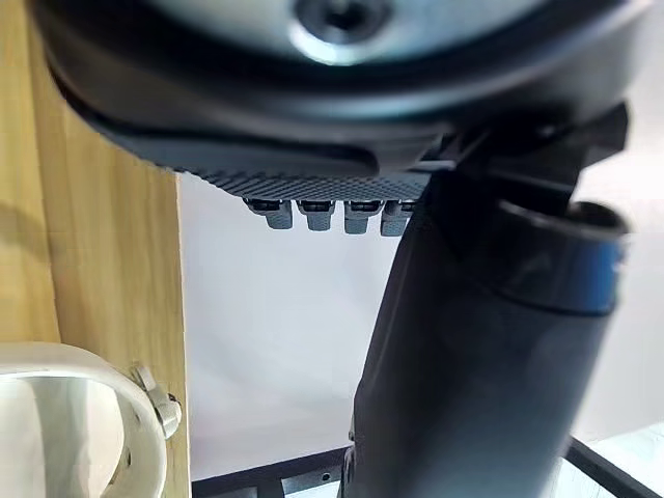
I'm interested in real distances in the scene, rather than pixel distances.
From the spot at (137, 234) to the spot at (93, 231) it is 2.1 centimeters.
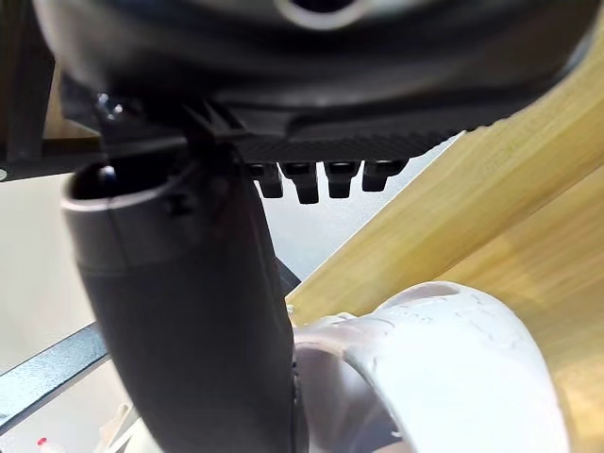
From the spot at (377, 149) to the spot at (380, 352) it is 5.8 centimeters.
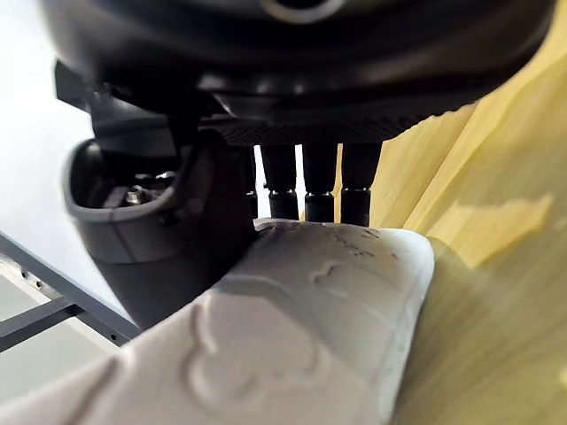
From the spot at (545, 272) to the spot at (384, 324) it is 4.0 centimeters.
